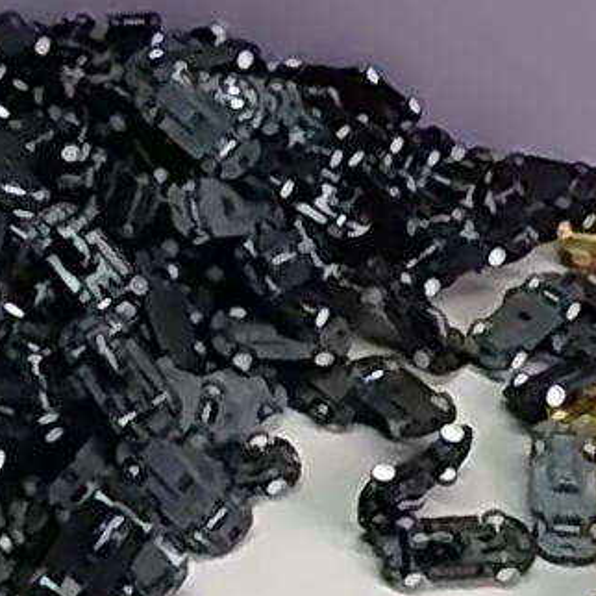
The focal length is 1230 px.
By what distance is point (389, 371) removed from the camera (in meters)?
0.592

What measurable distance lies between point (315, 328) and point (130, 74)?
163 millimetres

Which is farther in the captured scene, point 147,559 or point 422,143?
point 422,143

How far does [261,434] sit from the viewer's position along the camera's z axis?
55.8cm

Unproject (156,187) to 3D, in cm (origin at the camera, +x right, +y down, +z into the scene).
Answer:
(-6.5, -5.1, 56.6)

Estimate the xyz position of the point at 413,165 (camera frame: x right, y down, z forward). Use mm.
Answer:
(62, -71, 658)

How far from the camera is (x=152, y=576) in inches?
19.52

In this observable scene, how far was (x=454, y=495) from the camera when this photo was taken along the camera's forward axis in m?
0.547

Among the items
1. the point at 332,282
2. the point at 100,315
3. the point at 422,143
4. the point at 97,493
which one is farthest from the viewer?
the point at 422,143

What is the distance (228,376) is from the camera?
0.568m

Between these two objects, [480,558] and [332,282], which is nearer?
[480,558]

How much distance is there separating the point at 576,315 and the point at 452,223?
76 millimetres

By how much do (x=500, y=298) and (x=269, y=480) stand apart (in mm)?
162

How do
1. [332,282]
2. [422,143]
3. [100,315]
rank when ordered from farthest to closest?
[422,143] > [332,282] > [100,315]

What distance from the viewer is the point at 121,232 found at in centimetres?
56.7

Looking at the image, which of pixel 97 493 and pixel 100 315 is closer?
pixel 97 493

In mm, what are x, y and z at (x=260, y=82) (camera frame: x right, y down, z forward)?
(-20, -112, 637)

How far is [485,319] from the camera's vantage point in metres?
0.614

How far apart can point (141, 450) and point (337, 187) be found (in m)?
0.181

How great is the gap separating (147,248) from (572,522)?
0.223m

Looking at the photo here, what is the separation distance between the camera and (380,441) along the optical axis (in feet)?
1.854

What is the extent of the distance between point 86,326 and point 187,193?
8.4 cm

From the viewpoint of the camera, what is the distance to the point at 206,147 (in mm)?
589
